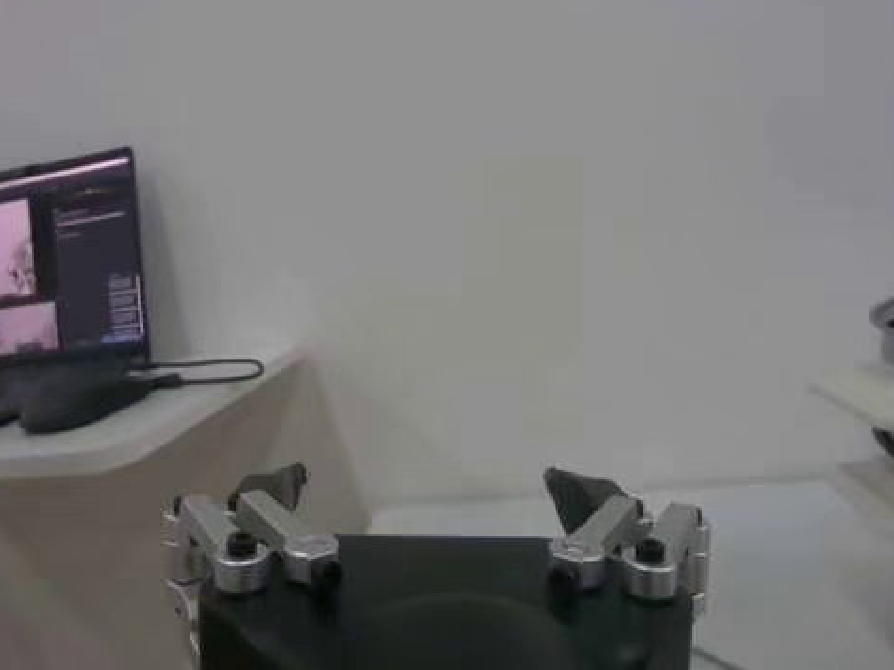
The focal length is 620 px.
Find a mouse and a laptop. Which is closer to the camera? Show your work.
Mouse: at (72, 401), depth ≈ 46.3 cm
Laptop: at (17, 238), depth ≈ 74.0 cm
Depths: 46.3 < 74.0
Answer: mouse
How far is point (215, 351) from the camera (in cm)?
74.3
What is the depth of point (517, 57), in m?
0.647
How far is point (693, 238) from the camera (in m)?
0.639
